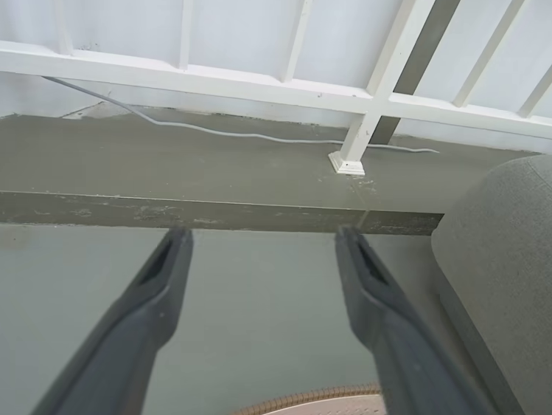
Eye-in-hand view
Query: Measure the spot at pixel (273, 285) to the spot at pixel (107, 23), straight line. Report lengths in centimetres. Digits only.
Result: 65.1
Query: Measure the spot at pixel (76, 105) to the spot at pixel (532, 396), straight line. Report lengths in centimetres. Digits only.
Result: 95.0
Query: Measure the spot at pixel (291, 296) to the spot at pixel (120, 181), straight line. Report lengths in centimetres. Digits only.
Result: 37.2
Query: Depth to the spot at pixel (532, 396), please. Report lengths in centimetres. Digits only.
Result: 46.2
